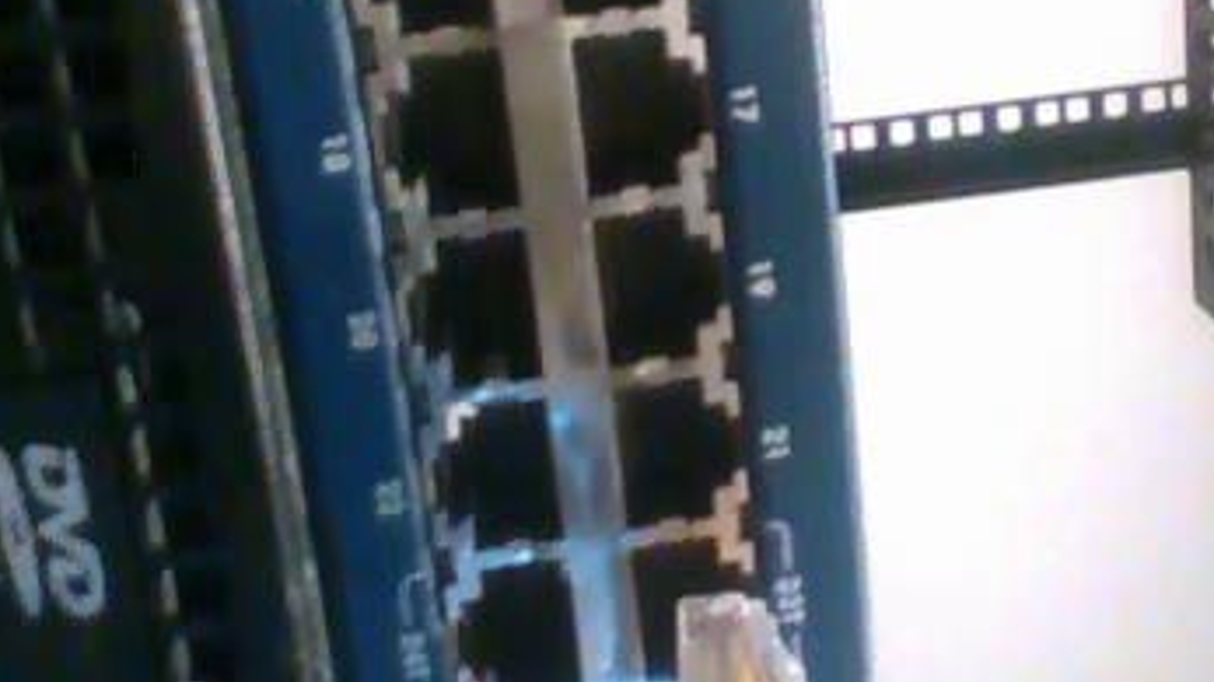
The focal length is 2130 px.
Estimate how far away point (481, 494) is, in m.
0.172
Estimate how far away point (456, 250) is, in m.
0.165
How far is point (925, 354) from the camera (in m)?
2.546
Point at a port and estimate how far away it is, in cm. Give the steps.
Position in the image: (645, 117)
Opposite edges: (634, 33), (653, 186)
Size in pixels = √((653 − 634)² + (186 − 33)²) = 154 px
Actual size ≈ 1.2 cm
Distance from the camera = focal length × actual size / size in pixels = 2130 × 1.2 / 154 = 16.6 cm
